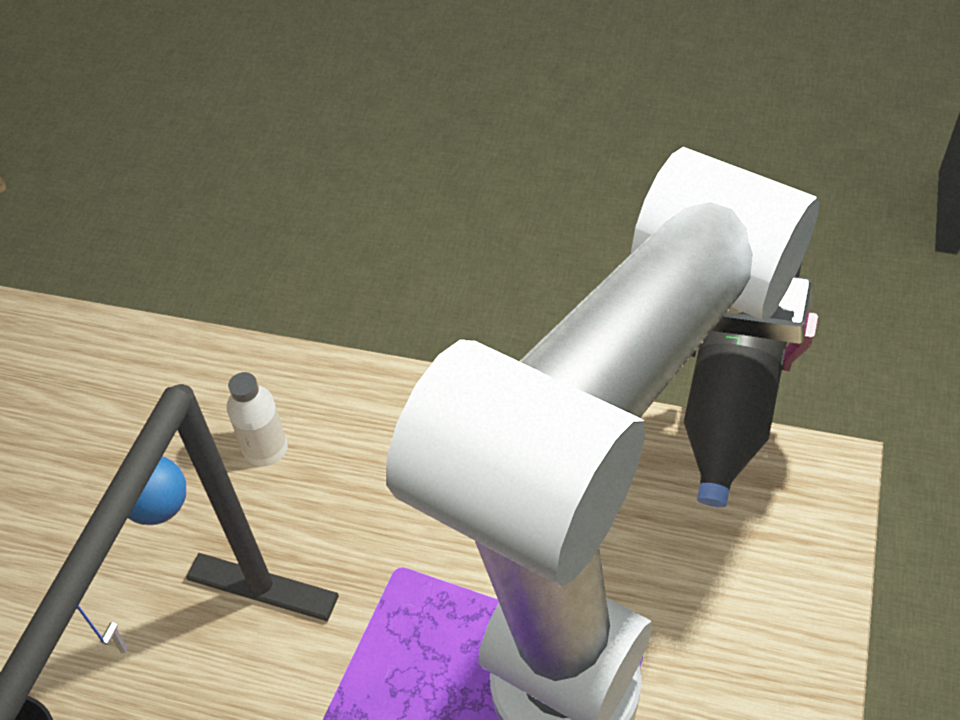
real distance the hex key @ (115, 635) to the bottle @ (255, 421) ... 0.36 metres.
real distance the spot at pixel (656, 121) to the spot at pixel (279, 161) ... 0.83 metres.
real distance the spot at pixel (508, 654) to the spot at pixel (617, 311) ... 0.39 metres.
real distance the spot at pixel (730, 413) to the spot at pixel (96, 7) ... 2.35 metres.
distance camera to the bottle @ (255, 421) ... 1.28 metres.
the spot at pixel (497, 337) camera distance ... 2.32 metres.
